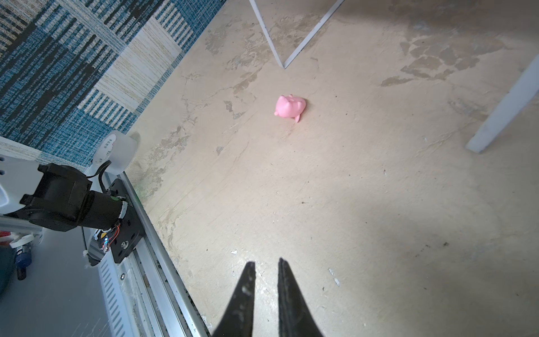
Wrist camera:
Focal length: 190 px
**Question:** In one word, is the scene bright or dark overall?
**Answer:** Bright

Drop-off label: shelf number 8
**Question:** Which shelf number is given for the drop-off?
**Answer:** The drop-off is shelf number 8.

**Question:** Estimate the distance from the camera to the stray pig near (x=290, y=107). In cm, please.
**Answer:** 26.4 cm.

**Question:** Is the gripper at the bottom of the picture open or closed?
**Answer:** Nearly closed, with a narrow gap.

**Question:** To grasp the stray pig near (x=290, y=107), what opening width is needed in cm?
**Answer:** 4.1 cm.

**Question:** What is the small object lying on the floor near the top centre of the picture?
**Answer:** It is a small pink toy pig.

